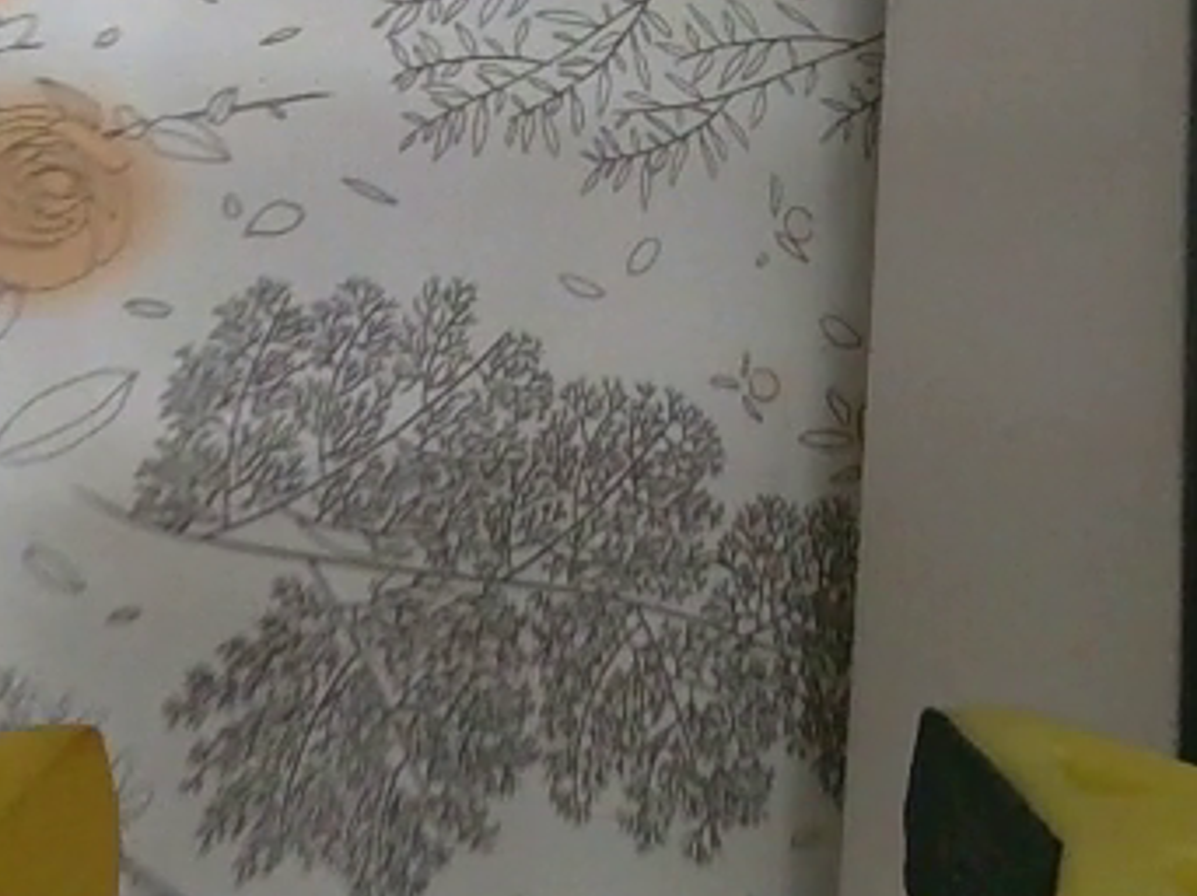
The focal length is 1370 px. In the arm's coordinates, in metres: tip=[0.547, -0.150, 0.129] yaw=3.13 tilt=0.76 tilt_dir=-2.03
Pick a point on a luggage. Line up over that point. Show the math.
Luggage: pixel (1044, 145)
Going straight down, the gripper lands at: (236, 687)
Gap right in the picture ~ 0.088 m
Gap up in the picture ~ 0.067 m
Picture right, in the arm's axes = (cos(yaw), sin(yaw)) = (cos(3.13), sin(3.13)) = (-1.000, 0.012)
Picture up, in the arm's axes = (-sin(yaw), cos(yaw)) = (-0.012, -1.000)
Move = gap right * picture right + gap up * picture up = 0.088 * (-1.000, 0.012) + 0.067 * (-0.012, -1.000) = (-0.089, -0.066) m
New position = tip + move = (0.547, -0.150) + (-0.089, -0.066) = (0.458, -0.216) m
Distance to move = sqrt((-0.089)**2 + (-0.066)**2) = 0.111 m
Lined up already (within 0.02 m)? 0.111 >= 0.02, so no
